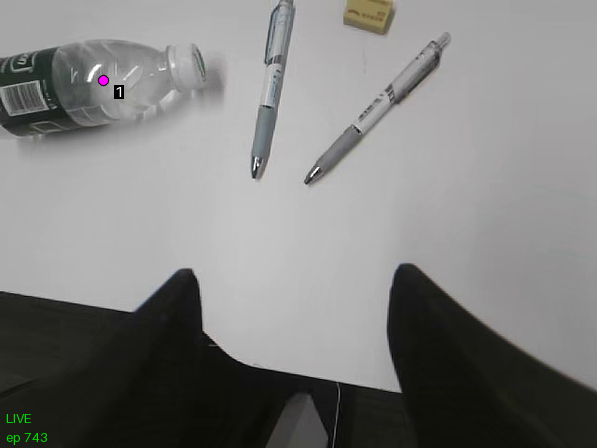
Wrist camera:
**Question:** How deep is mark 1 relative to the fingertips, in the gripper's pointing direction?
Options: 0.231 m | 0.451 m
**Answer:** 0.231 m

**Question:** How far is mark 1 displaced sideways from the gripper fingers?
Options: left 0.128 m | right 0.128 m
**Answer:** left 0.128 m

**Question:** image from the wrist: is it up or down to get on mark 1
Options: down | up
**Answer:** up

